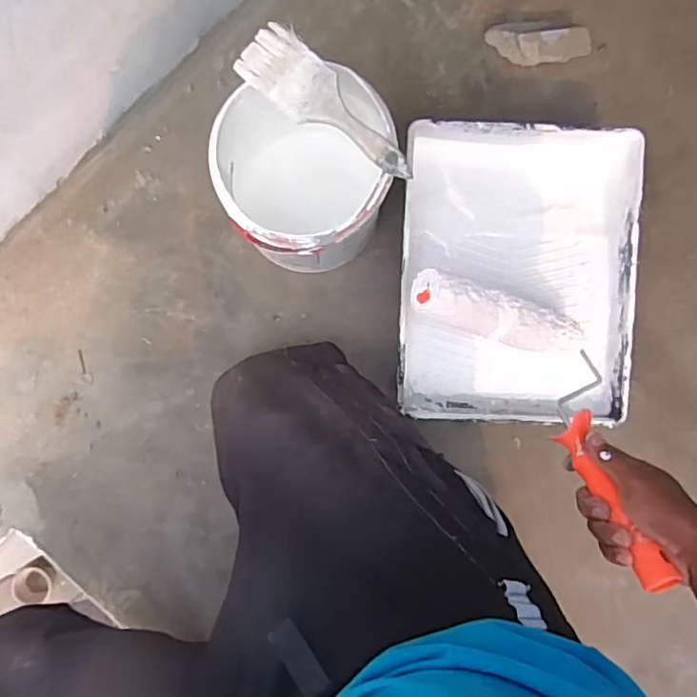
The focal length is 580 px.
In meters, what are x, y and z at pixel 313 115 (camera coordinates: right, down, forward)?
(-0.033, -0.220, 0.553)

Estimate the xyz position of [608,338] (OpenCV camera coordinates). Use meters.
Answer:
(0.314, -0.012, 0.706)

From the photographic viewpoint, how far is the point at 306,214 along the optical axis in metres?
0.736

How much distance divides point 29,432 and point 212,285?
0.285 meters

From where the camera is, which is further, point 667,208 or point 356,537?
point 667,208

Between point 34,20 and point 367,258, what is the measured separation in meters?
0.407

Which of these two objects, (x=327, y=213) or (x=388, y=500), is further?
(x=327, y=213)

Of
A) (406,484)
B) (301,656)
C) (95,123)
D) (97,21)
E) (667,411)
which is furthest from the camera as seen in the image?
(667,411)

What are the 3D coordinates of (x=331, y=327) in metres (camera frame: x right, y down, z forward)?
(-0.021, -0.027, 0.738)

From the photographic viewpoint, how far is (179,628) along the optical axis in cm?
69.7

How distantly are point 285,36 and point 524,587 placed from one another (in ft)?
1.743

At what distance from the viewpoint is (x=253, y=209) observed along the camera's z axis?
0.726 metres

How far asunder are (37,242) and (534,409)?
0.637 m

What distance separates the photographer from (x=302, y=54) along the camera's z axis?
0.547 metres

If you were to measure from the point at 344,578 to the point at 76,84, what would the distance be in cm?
55.9

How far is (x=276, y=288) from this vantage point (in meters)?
0.733

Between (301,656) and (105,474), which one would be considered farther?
(105,474)

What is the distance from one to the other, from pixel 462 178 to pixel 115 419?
1.686ft

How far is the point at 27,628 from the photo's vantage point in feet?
1.805

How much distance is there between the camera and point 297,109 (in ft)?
1.804

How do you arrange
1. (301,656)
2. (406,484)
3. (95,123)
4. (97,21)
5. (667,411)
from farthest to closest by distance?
(667,411) > (95,123) > (97,21) > (406,484) > (301,656)

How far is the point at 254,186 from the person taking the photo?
71.1 cm

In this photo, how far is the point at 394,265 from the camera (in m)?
0.719
